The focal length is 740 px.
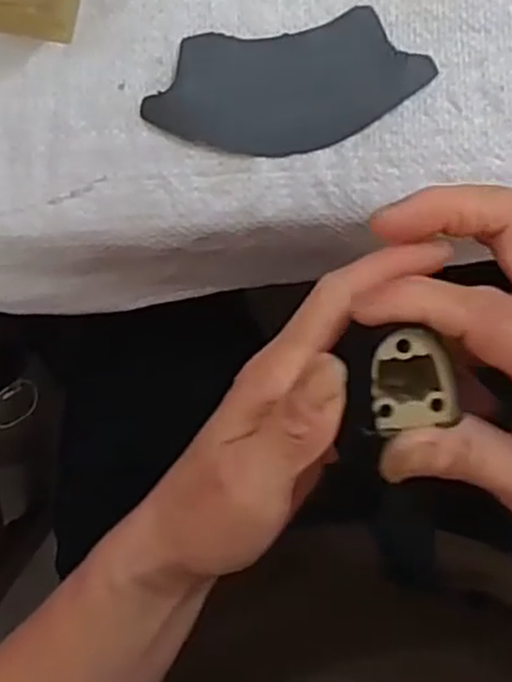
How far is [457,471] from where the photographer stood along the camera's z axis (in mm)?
240

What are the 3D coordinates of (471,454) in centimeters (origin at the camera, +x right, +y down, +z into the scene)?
(6.5, 3.4, 23.9)

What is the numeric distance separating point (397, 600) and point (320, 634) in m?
0.045

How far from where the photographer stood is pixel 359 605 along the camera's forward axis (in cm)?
40.7

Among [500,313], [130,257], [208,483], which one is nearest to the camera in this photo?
[500,313]

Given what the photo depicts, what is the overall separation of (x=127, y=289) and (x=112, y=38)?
0.126 meters

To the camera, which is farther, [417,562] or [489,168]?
[417,562]

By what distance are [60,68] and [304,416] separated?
0.208m

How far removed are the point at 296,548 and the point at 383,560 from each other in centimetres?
4.7

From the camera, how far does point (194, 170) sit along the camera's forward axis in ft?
1.083

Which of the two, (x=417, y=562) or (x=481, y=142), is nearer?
(x=481, y=142)

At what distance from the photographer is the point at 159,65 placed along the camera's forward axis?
0.325 metres

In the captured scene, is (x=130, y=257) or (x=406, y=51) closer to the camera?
(x=406, y=51)

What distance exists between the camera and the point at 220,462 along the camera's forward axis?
242mm

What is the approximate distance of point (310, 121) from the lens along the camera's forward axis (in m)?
0.326

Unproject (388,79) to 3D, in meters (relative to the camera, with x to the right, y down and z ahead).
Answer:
(0.059, -0.116, 0.322)

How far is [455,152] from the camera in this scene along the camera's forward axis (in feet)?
1.073

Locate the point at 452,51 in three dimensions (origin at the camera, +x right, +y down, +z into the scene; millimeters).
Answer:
(87, -128, 323)

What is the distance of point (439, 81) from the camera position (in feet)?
1.066

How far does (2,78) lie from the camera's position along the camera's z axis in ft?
1.074

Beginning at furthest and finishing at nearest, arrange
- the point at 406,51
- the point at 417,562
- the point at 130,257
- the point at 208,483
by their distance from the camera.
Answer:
1. the point at 417,562
2. the point at 130,257
3. the point at 406,51
4. the point at 208,483

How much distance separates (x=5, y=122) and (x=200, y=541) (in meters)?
0.207

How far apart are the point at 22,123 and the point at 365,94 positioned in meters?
0.157
